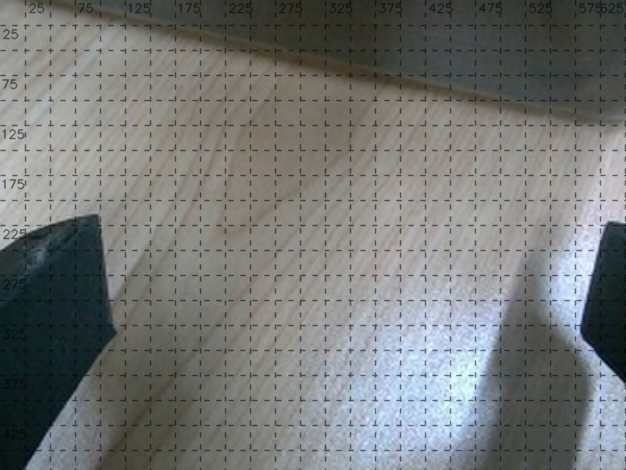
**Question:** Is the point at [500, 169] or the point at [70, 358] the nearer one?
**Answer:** Going with the point at [70, 358].

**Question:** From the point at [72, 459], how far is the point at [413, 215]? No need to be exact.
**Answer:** 80 millimetres or so.

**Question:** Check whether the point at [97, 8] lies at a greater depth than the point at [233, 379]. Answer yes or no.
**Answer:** yes

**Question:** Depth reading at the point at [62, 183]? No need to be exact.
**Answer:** Depth: 105 millimetres.

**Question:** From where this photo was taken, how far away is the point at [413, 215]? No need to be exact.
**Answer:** The point at [413, 215] sits about 108 millimetres away.

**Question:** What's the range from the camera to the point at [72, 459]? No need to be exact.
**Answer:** I'd estimate 87 millimetres.

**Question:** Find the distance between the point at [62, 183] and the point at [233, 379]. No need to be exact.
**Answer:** About 56 millimetres, straight-line.

